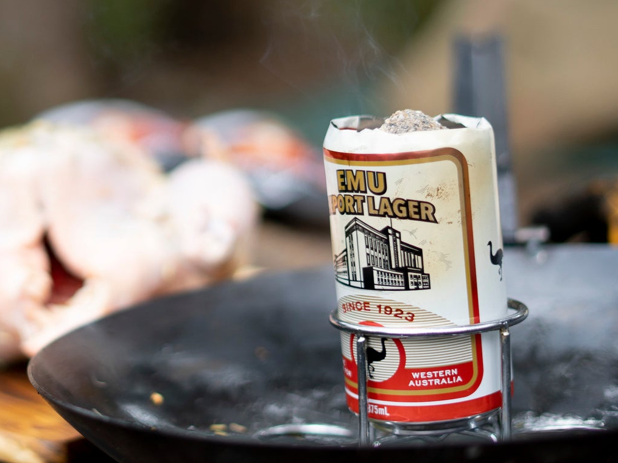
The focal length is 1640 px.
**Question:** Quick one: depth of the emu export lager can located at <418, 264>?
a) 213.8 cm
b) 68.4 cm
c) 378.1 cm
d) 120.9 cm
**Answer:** b) 68.4 cm

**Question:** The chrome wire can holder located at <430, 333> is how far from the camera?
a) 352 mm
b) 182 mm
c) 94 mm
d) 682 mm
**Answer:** d) 682 mm

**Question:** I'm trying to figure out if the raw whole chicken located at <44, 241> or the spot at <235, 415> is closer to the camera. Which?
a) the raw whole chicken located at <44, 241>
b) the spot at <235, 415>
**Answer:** b) the spot at <235, 415>

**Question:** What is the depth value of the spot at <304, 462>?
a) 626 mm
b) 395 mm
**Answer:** a) 626 mm

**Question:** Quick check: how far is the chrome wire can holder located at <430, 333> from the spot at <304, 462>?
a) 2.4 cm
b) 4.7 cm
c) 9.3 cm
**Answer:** c) 9.3 cm

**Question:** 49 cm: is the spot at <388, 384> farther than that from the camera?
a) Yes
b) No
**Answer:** a) Yes

